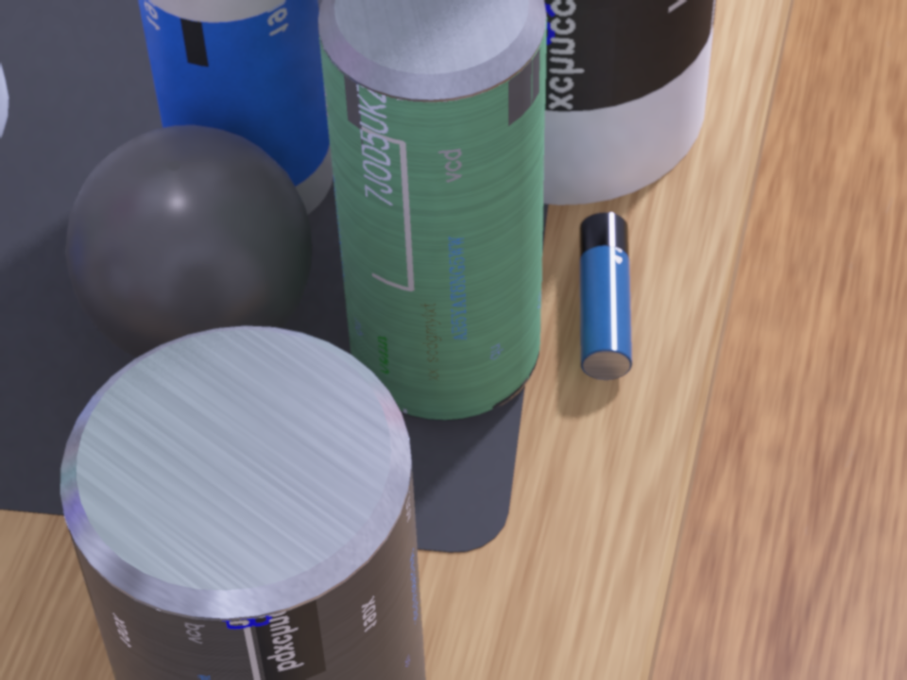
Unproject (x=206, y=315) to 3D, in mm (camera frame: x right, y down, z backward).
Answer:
(-64, -6, -550)

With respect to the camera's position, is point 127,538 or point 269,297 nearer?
point 127,538

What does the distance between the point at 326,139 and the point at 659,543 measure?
15.7 cm

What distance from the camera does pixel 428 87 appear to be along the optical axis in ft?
1.558

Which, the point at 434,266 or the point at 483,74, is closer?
the point at 483,74

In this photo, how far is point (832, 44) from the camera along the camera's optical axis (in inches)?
69.22

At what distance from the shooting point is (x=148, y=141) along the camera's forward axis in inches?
22.05

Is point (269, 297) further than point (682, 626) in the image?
No

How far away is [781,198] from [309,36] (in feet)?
3.672

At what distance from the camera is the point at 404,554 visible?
0.453 meters

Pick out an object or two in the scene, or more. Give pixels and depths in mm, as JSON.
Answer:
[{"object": "battery", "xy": [605, 297], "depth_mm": 588}, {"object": "can", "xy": [247, 514], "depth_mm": 434}]

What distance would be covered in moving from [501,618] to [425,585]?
22mm

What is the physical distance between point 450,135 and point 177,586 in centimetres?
12.7

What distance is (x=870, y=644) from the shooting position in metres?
1.417

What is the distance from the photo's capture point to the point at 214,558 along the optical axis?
427 mm

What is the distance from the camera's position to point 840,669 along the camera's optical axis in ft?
4.613

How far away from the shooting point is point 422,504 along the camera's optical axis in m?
0.564

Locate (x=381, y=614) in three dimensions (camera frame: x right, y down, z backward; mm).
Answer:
(-15, 59, -453)
